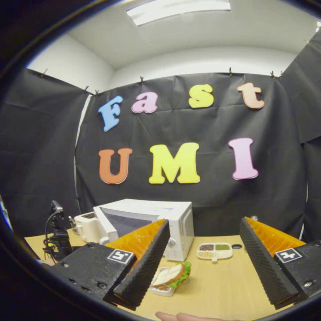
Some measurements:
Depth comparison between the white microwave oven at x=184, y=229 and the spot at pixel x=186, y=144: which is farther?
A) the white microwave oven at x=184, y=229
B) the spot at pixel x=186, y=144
B

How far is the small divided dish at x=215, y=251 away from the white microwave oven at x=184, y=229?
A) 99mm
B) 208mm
B

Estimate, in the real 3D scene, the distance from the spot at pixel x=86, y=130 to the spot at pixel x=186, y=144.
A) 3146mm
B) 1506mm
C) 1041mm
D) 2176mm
C

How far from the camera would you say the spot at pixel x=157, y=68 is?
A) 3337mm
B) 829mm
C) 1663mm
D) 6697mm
C

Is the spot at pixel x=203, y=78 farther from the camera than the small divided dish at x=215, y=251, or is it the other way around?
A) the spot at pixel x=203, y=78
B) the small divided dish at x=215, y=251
A

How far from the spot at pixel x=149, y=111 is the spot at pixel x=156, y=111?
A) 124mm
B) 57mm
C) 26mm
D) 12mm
B

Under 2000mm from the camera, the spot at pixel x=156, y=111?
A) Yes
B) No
A

